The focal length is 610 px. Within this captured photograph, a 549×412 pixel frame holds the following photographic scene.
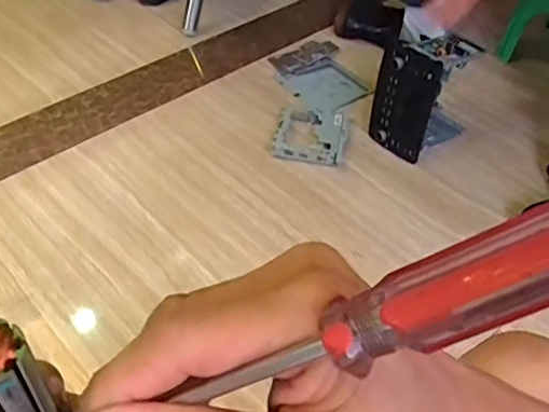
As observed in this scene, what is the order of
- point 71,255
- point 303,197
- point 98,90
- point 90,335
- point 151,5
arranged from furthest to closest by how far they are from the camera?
point 151,5, point 98,90, point 303,197, point 71,255, point 90,335

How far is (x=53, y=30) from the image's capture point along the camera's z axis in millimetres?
1421

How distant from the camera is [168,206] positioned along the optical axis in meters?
1.07

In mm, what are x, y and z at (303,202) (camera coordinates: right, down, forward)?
(52, -7, 1083)

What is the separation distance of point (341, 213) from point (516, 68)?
55.4 centimetres

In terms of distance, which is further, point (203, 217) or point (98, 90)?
point (98, 90)

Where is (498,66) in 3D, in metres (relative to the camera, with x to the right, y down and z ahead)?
(0.482, -0.300, 1.306)

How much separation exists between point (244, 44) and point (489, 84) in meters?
0.55

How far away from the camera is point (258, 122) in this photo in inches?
47.35

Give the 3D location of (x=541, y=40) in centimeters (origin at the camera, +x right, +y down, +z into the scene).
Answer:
(60.4, -37.4, 137.0)

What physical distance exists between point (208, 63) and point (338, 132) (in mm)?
378

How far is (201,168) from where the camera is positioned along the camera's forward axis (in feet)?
3.72

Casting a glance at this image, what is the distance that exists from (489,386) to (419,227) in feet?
2.76

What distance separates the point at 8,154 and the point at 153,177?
0.28 meters

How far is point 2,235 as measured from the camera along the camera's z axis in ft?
3.34

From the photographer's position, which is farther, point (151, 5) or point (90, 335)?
point (151, 5)

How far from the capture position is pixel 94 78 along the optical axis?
4.259ft

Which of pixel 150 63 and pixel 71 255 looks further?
pixel 150 63

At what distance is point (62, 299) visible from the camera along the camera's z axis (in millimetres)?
928

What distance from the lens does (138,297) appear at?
3.088 feet

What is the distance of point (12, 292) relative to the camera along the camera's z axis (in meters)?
0.94

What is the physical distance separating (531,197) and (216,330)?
98.1 centimetres

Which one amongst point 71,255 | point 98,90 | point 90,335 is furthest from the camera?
point 98,90
